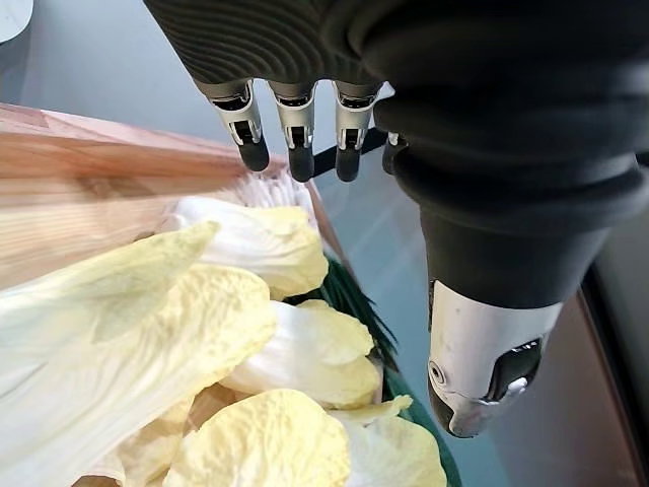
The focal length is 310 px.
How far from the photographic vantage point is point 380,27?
0.052 meters

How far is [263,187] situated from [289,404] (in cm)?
33.1

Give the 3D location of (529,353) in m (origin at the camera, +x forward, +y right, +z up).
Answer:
(0.079, 0.051, -0.026)

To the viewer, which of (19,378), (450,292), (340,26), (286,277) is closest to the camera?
(340,26)

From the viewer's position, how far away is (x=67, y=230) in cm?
20.4

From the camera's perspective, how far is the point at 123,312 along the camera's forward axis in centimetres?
15.6

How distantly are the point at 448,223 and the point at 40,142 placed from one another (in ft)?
0.720

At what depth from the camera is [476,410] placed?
0.092 m

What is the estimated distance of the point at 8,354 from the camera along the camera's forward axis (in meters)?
0.117

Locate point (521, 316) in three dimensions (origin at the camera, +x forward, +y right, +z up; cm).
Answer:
(7.2, 4.4, -1.5)

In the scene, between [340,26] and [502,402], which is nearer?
[340,26]

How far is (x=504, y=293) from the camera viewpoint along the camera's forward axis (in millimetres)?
69

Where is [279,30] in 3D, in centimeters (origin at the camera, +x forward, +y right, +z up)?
(6.8, -1.2, 4.9)

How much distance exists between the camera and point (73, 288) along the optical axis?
14.4 cm

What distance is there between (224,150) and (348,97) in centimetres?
23.4

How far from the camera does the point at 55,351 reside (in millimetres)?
130

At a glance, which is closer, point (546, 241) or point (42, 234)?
point (546, 241)

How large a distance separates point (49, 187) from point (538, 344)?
10.89 inches

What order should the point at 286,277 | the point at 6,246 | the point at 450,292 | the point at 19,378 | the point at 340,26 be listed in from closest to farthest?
1. the point at 340,26
2. the point at 450,292
3. the point at 19,378
4. the point at 6,246
5. the point at 286,277

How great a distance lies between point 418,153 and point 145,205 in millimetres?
275

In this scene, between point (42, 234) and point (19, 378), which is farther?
point (42, 234)

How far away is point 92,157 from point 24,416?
0.535 feet

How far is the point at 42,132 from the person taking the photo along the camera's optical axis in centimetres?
16.3
